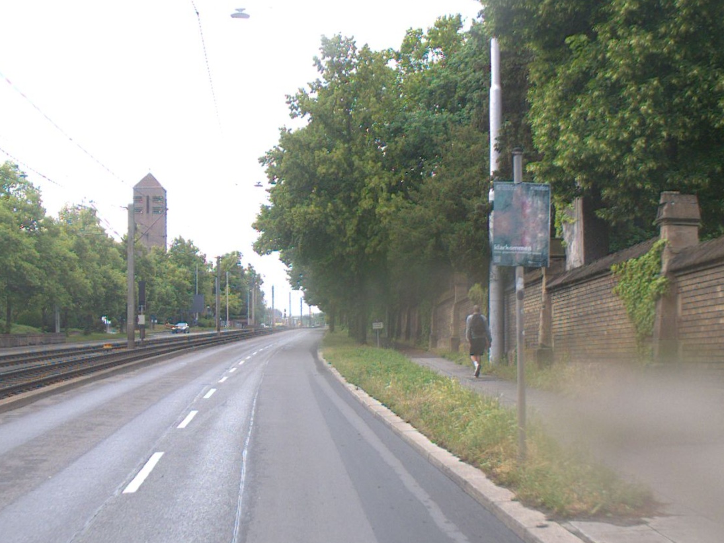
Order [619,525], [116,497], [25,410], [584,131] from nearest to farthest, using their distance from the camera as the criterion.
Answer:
[619,525] → [116,497] → [25,410] → [584,131]

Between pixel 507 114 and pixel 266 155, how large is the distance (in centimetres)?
2711

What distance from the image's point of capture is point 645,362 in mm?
17204

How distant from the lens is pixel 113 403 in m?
20.5

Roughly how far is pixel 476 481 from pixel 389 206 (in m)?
44.5

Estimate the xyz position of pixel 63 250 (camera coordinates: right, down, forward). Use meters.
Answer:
(-22.06, -1.50, 77.88)

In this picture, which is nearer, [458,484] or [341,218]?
[458,484]

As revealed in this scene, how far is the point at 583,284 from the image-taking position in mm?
21331

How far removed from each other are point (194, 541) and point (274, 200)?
54.2 m

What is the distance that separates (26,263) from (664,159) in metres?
54.1

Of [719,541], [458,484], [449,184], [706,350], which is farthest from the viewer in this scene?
[449,184]

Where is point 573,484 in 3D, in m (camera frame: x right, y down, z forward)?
(1.75, 1.68, 8.90)

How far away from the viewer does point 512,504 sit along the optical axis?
878 cm

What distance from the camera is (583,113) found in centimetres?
2036

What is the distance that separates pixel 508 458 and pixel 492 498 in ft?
3.71

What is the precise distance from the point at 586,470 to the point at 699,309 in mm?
6289

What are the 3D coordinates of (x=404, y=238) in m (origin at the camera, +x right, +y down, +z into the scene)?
(1.95, -1.45, 49.88)

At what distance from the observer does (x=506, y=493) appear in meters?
9.36

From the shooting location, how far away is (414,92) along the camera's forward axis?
60.2 m

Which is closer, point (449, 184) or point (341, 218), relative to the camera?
point (449, 184)

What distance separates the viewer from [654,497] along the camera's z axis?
27.2 feet

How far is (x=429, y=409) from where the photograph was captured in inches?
682

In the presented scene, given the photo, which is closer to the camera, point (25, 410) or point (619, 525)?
point (619, 525)
